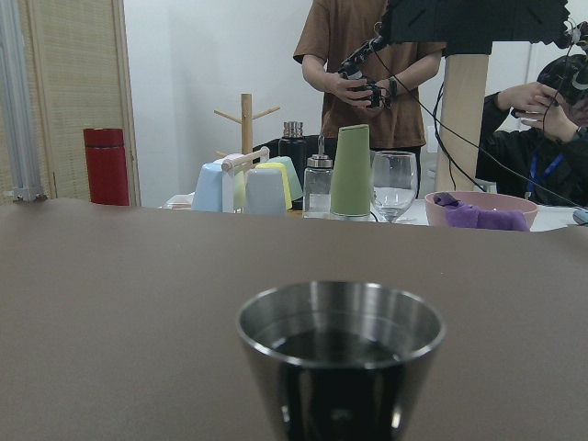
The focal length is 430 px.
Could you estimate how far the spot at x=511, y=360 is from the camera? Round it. 29 cm.
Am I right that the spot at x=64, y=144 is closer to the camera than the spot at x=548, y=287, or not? No.
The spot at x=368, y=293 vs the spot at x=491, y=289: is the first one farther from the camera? No.
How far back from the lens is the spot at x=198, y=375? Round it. 27 cm.
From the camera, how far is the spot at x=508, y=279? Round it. 42 cm.
